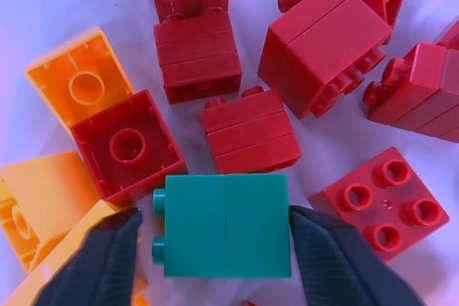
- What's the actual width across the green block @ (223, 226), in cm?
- 3.9 centimeters
